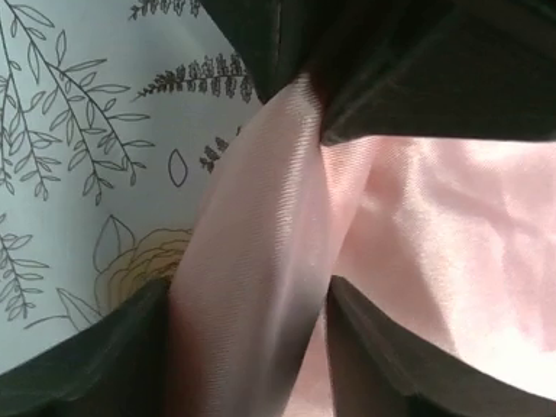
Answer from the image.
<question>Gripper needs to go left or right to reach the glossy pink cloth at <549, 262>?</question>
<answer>Easy: right.</answer>
